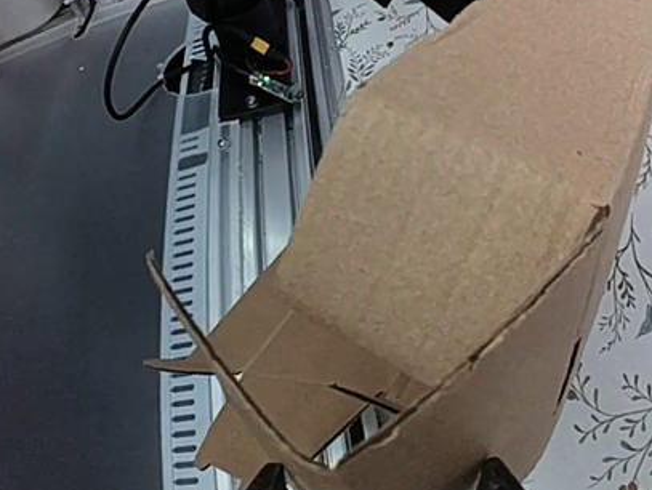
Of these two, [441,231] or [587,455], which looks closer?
[441,231]

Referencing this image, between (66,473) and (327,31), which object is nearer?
(66,473)

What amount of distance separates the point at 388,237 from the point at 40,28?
79.0 cm

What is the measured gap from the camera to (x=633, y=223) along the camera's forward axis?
0.357 meters

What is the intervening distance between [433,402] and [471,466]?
35mm

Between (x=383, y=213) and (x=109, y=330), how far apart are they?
1.235 feet

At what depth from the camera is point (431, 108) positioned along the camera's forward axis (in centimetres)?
8.8

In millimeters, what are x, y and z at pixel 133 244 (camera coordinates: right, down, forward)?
(-164, 1, 447)

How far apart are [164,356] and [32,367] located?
0.131 metres

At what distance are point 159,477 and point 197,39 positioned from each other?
1.488 feet

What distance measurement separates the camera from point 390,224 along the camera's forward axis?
0.089m

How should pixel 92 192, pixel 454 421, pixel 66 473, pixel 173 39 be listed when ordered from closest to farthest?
pixel 454 421
pixel 66 473
pixel 92 192
pixel 173 39

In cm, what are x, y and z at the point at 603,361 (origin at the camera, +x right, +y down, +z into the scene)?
(17.7, 7.8, 31.7)

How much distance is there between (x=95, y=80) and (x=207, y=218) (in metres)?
0.279

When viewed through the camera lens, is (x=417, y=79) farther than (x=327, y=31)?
No

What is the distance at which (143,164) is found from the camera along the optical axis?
0.491m

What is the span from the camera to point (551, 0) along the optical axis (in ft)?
0.400

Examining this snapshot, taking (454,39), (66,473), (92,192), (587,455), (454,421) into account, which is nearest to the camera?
(454,421)

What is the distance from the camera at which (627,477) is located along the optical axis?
0.911 ft

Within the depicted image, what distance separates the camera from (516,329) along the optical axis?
7.6 cm

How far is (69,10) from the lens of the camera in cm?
68.5

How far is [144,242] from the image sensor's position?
0.444 meters

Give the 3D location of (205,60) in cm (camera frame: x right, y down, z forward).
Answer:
(-13.0, -19.3, 54.7)
